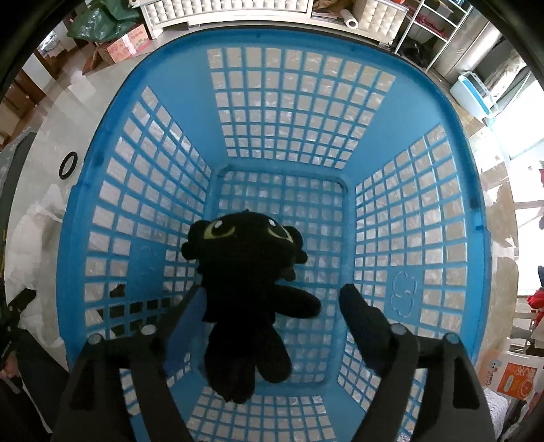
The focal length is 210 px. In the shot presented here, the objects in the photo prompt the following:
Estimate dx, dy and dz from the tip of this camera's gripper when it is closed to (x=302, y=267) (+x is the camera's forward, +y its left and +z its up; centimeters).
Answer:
(5.4, -2.4, 0.5)

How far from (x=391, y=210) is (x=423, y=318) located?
8.2 centimetres

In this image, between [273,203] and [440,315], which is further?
[273,203]

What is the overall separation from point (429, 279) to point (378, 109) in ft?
0.371

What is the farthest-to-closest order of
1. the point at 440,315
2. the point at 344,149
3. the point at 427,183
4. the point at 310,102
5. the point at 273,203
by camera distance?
the point at 273,203, the point at 344,149, the point at 310,102, the point at 427,183, the point at 440,315

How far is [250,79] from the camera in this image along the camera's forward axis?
103 millimetres

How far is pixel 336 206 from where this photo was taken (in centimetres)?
19.1

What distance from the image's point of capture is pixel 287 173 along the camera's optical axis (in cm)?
19.2

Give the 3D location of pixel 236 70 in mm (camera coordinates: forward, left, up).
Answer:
(95, 22, 95)

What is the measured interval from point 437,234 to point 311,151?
0.407ft

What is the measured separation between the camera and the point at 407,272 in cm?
11.3

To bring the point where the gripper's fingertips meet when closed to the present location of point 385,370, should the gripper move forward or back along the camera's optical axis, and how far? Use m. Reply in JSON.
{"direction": "back", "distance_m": 0.080}

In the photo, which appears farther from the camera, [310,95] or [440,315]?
[310,95]

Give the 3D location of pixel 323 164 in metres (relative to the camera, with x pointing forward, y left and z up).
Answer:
(0.188, -0.048, 0.064)

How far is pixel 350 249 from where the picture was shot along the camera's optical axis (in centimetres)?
18.5

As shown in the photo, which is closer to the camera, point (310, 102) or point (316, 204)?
point (310, 102)

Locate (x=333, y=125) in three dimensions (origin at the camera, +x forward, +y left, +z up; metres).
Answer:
(0.138, -0.045, 0.080)

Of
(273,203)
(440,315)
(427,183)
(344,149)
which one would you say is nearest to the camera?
(440,315)

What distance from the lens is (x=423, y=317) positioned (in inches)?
3.51

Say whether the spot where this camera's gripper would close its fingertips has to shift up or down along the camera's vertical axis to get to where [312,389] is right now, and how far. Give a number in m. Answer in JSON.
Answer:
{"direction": "down", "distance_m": 0.118}

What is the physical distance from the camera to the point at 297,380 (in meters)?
0.161

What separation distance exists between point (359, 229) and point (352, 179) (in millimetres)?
49

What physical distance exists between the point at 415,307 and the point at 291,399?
0.148 meters

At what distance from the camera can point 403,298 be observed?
0.112 metres

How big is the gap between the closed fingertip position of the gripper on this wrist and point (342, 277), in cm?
8.2

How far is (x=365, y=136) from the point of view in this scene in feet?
0.449

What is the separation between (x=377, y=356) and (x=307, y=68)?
0.475ft
